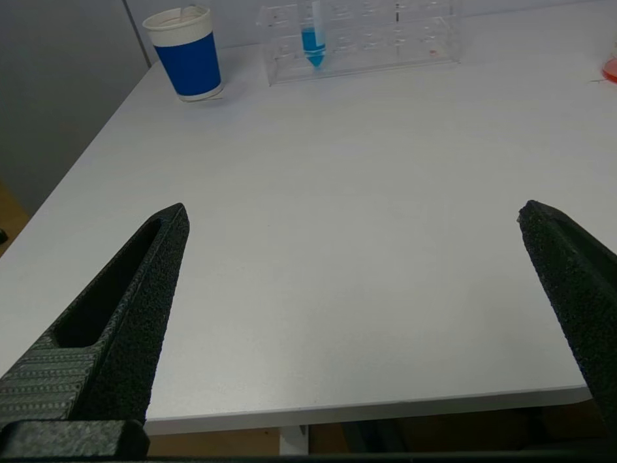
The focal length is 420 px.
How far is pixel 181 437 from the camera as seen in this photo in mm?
257

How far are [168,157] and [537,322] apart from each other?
0.359 metres

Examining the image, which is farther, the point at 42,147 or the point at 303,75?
the point at 42,147

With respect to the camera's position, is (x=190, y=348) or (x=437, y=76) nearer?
(x=190, y=348)

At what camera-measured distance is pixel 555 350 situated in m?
0.218

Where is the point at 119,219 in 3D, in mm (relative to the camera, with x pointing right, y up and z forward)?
(-161, 11, 365)

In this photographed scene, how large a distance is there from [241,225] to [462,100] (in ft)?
0.858

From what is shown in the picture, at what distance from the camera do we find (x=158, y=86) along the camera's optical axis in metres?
0.579

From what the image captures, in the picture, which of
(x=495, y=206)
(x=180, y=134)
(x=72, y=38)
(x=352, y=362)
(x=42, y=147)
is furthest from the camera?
(x=42, y=147)

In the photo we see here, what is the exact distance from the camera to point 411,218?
308 millimetres

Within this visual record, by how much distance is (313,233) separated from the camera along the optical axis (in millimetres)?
315

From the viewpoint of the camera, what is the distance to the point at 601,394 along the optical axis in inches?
3.22

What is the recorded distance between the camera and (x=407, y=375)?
22.3 centimetres

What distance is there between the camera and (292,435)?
0.230 meters

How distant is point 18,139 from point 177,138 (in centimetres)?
63.7

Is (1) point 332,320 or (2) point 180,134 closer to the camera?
(1) point 332,320

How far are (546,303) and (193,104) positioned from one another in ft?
1.439

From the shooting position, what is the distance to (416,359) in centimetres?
22.9

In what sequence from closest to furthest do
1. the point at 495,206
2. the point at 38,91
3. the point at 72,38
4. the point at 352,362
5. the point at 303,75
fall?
the point at 352,362 → the point at 495,206 → the point at 303,75 → the point at 72,38 → the point at 38,91

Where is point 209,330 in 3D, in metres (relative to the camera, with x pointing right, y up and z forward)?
(-0.061, -0.062, 0.267)

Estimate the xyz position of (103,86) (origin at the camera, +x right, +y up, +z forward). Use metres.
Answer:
(-0.374, 0.266, 0.781)

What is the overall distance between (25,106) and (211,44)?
54.6 cm

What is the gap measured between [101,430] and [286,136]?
384mm
